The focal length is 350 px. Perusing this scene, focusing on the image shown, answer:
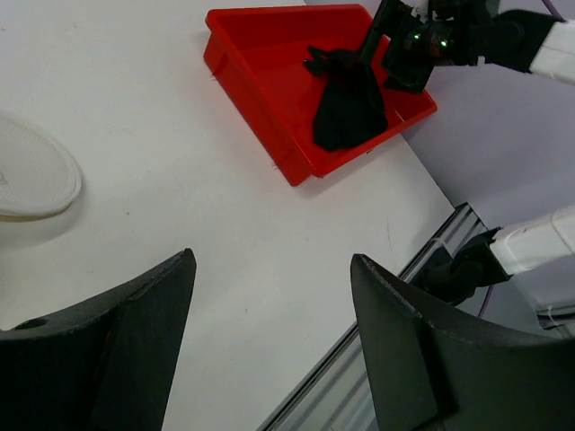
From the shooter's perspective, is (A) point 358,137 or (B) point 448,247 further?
(B) point 448,247

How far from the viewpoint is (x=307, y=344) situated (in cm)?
45.4

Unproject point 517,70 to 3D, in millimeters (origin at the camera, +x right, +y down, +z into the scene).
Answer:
(270, -172, 405)

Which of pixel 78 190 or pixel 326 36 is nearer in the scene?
pixel 78 190

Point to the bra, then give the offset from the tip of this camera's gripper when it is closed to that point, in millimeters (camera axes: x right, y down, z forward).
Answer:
[350,103], offset (125, -228, 496)

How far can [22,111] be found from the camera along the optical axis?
1.280 feet

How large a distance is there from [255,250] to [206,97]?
251mm

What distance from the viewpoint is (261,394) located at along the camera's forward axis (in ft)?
1.307

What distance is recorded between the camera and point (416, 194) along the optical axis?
717 millimetres

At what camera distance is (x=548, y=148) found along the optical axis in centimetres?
66.3

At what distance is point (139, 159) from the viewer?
43.9 centimetres

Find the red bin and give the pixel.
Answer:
(269, 81)

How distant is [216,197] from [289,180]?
12.7 centimetres

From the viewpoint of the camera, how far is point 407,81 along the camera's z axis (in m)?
0.549

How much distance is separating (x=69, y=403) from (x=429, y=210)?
0.733 metres

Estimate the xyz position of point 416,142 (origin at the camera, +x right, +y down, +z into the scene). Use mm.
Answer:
(305, -177, 822)

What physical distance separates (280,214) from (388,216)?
0.759ft

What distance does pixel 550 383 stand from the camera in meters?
0.042

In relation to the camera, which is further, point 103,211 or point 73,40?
point 73,40
